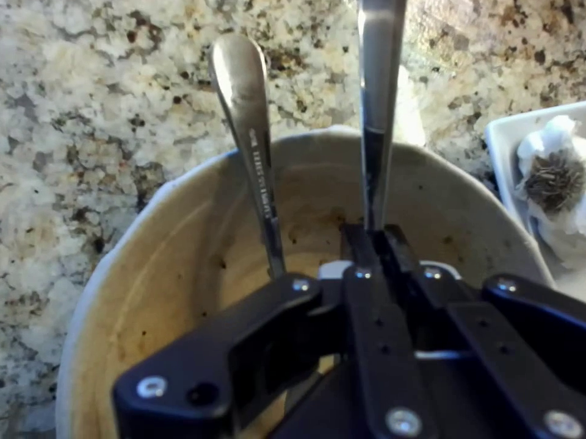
Looking at the speckled stone countertop at (21, 183) and the thin silvery metal fork at (379, 91), the one further back is the speckled stone countertop.
The vector from the speckled stone countertop at (21, 183) to the thin silvery metal fork at (379, 91) has a length of 0.18 m.
The estimated distance from the spot at pixel (543, 393) to the spot at pixel (233, 221) is 0.15 m.
By my estimate, the spot at pixel (433, 399) is 0.08 m from the camera.
Measured from the camera, the spot at pixel (19, 132) is 0.22 m away.
